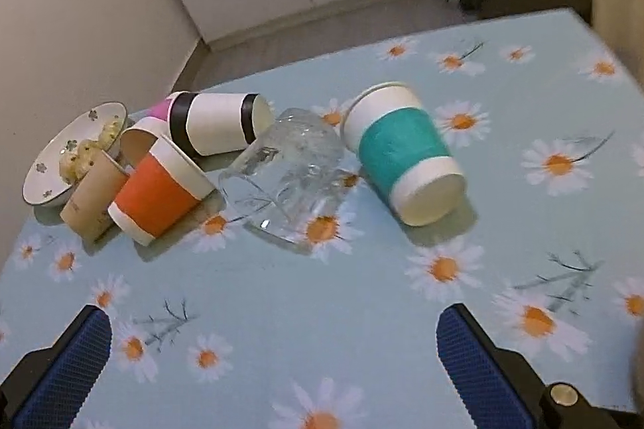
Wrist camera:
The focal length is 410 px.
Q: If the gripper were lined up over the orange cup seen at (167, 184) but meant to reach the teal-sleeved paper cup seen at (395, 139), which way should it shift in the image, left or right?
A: Right.
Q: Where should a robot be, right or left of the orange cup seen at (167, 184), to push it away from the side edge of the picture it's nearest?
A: Left.
